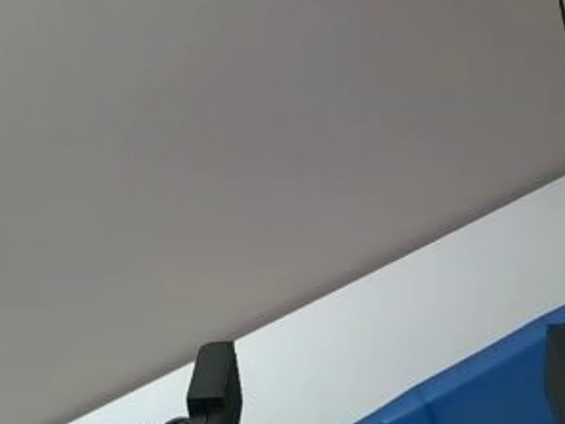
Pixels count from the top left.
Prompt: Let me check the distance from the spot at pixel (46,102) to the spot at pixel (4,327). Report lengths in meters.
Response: 0.157m

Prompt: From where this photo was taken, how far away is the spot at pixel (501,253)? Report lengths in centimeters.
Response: 57.5cm

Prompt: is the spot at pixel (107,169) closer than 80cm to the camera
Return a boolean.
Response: true

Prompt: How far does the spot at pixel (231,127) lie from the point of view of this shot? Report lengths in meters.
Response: 0.544m

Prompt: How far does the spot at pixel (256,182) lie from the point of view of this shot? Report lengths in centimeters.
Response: 56.4cm

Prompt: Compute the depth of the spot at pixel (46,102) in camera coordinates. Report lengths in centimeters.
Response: 49.9cm

